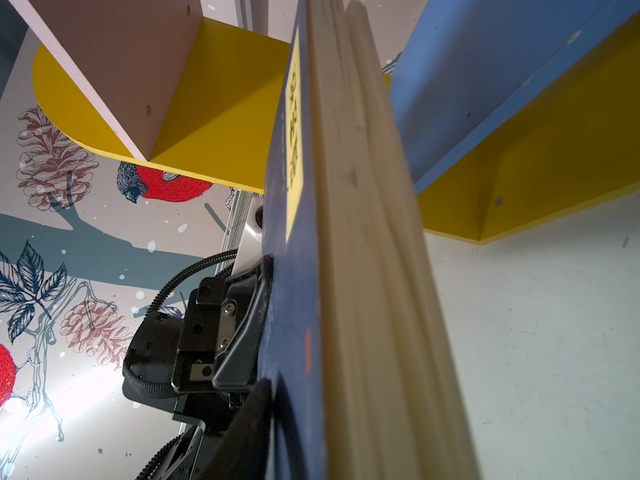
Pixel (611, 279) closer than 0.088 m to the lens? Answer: no
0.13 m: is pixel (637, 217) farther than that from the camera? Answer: yes
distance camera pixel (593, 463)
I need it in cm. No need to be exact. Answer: 19 cm
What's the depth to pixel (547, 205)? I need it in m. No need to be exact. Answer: 0.25 m
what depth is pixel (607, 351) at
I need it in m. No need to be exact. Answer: 0.20 m
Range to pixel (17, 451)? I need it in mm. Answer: 532 mm
